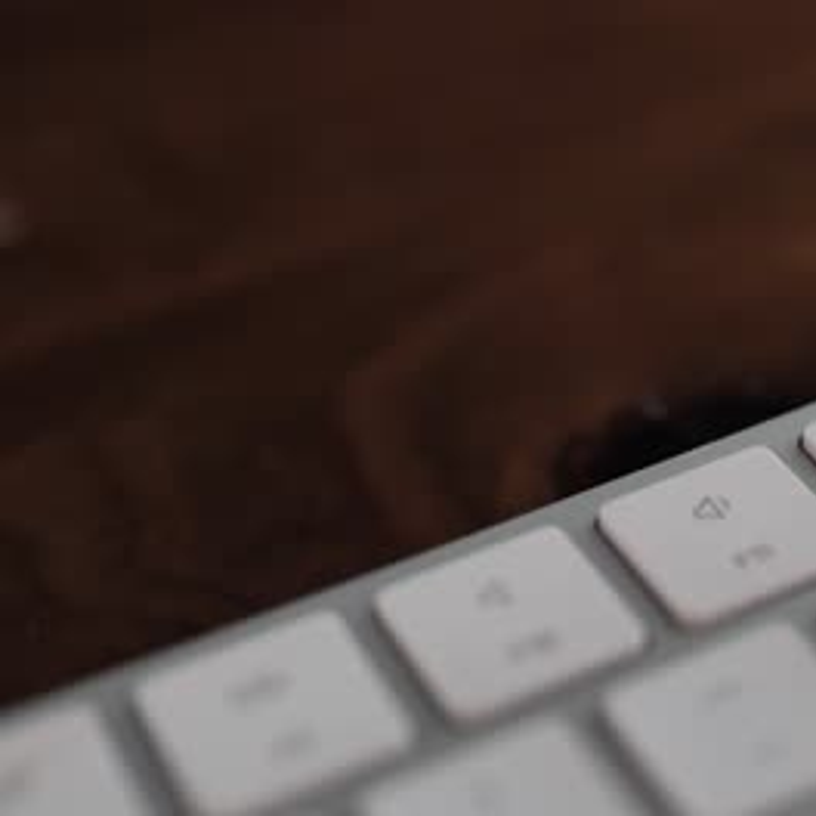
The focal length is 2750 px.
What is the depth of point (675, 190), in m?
0.284
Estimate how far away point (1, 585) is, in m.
0.235
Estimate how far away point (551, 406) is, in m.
0.253
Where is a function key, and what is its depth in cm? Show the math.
Position in the image: (508, 622)
Edge pixels: (394, 638), (632, 613)
Size in pixels = sqrt((632 - 394)^2 + (638 - 613)^2) = 239 px
Actual size: about 1.8 cm
Depth = focal length * actual size / size in pixels = 2750 * 1.8 / 239 = 20.7 cm
